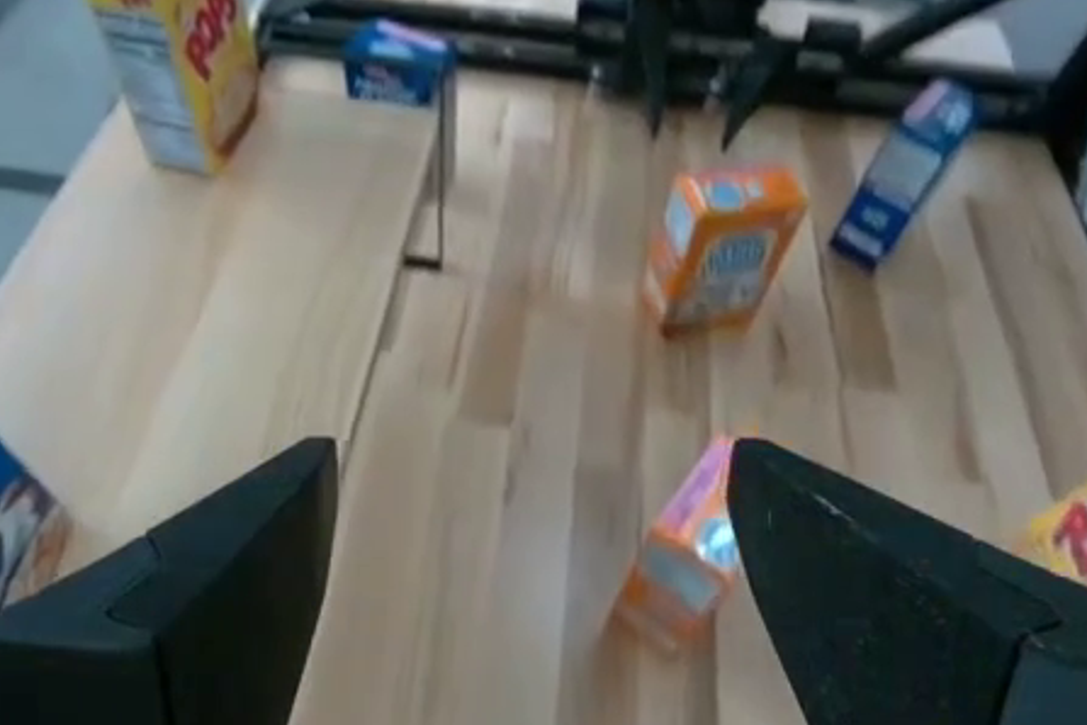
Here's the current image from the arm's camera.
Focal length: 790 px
Of the blue cereal box seen at (930, 137) and the orange box seen at (679, 580), the one sitting further away is the blue cereal box.
Measured point to point, the orange box seen at (679, 580) and the blue cereal box seen at (930, 137) are 14 in apart.
